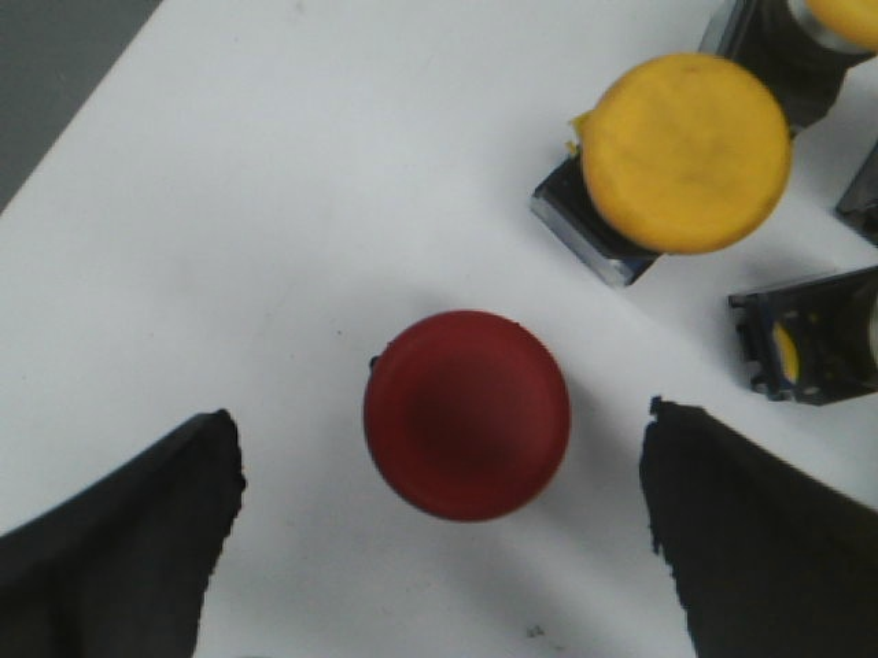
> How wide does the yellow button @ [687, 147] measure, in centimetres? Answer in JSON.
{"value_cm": 3.7}
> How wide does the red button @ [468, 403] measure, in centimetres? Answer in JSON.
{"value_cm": 3.8}
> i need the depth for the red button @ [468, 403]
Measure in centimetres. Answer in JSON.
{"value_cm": 12.4}
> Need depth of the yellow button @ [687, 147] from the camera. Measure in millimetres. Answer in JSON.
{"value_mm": 125}
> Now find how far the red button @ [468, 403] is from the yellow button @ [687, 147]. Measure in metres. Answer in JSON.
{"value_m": 0.062}
